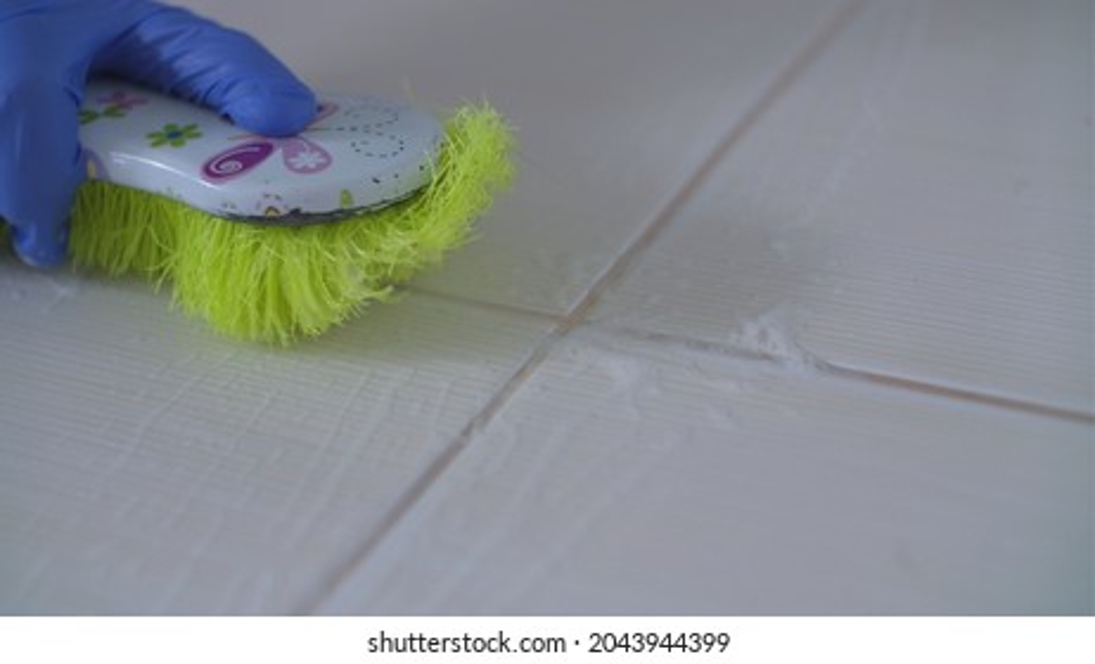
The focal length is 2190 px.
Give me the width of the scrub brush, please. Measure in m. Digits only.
0.059
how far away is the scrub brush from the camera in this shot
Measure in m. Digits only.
0.615
